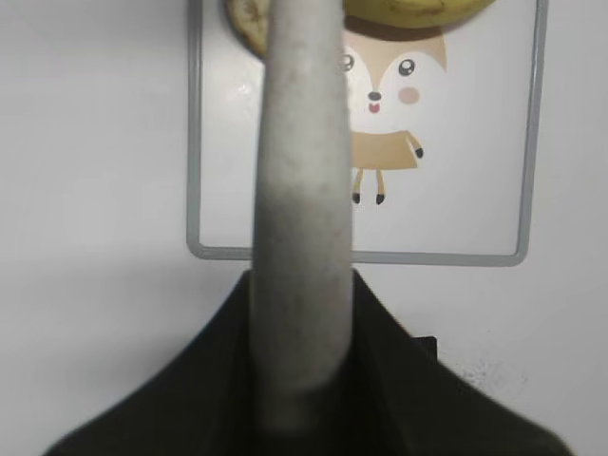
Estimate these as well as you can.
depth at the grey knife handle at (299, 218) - 8.4cm.
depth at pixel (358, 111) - 30.0cm.
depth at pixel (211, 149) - 29.5cm.
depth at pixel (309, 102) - 8.5cm.
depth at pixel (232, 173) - 29.8cm.
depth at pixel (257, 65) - 29.2cm.
